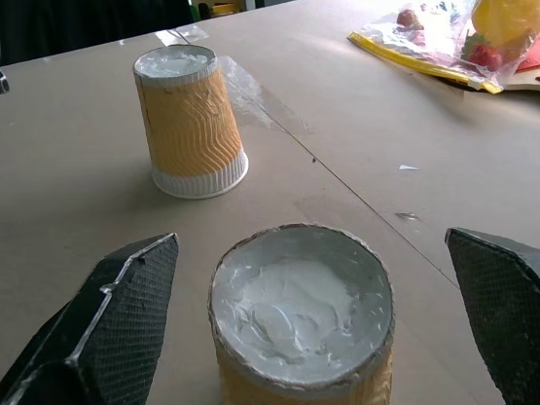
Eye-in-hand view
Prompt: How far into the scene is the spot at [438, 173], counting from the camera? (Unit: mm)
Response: Approx. 273 mm

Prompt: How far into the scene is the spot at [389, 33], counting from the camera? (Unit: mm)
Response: Approx. 441 mm

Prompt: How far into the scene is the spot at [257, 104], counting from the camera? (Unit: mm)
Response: Approx. 369 mm

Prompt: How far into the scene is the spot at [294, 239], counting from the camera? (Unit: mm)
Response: Approx. 120 mm

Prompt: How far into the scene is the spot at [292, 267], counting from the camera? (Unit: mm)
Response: Approx. 115 mm

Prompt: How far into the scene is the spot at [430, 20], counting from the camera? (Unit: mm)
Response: Approx. 430 mm

